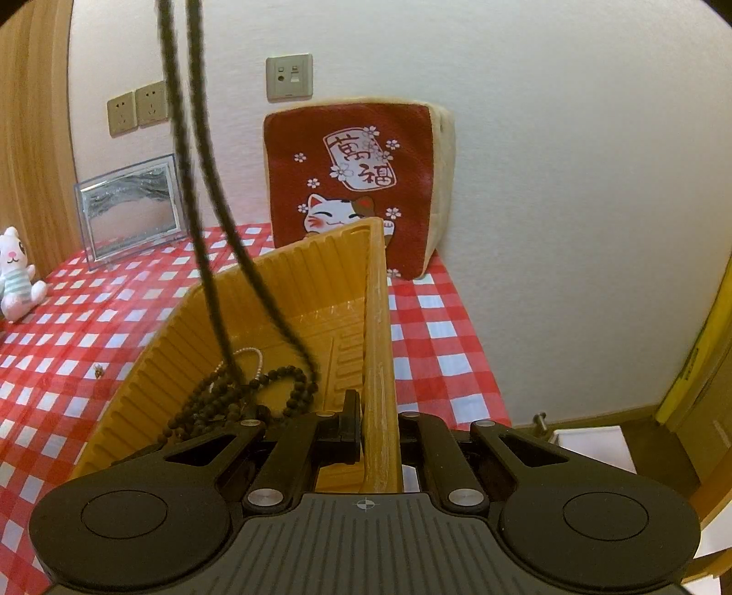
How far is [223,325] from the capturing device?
32.1 centimetres

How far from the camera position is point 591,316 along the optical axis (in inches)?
30.26

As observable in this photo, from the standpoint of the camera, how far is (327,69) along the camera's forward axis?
0.483 meters

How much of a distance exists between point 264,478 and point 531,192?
709mm

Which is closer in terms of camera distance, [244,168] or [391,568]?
[391,568]

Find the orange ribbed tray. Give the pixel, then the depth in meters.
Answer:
[320,275], 0.283 meters

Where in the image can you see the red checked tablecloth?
(60, 339)

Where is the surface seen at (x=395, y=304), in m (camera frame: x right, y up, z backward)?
(0.033, 0.014, -0.385)

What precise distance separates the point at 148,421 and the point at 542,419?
1.084 m

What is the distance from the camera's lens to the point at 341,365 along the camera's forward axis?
0.221 m

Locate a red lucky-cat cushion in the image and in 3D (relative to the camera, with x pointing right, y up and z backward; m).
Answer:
(357, 183), at (-0.009, 0.163, -0.397)

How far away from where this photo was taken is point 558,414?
0.972 metres

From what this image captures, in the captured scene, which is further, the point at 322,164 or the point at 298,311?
the point at 322,164

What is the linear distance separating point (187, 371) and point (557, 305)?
0.802 metres

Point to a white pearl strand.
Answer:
[260, 364]

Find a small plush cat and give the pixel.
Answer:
(15, 275)

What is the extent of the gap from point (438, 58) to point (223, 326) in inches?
22.04

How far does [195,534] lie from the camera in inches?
1.70

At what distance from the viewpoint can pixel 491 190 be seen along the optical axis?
23.88 inches

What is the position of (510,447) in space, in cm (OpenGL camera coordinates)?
(3.6, -3.3, -7.6)

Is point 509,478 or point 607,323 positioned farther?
point 607,323

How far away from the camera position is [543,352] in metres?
0.828
